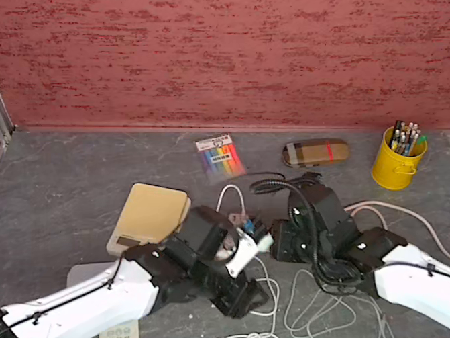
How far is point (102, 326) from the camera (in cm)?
55.0
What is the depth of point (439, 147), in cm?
121.4
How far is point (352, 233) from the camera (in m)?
0.669
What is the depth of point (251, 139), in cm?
122.5
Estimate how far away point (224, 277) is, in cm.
73.5
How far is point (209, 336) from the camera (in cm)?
89.8
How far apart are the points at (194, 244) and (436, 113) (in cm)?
85.9
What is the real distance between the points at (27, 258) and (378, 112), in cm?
89.0
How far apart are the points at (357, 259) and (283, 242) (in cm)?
18.2
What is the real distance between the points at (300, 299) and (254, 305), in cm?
19.4
